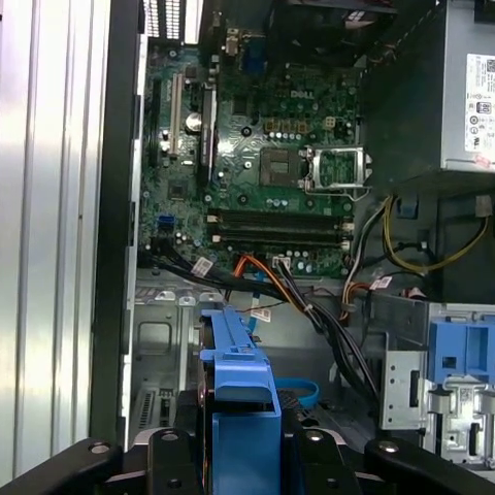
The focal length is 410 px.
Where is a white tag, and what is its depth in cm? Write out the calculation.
Pixel: (491, 100)
Opposite edges: (489, 165), (492, 56)
Size in the image = sqrt((492 - 489)**2 + (165 - 56)**2) = 109 px
Physical size ~ 8.8 cm
Distance = focal length * physical size / size in the image = 410 * 8.8 / 109 = 33.1 cm
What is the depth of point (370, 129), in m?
0.442
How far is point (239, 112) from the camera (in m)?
0.449
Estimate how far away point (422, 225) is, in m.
0.475
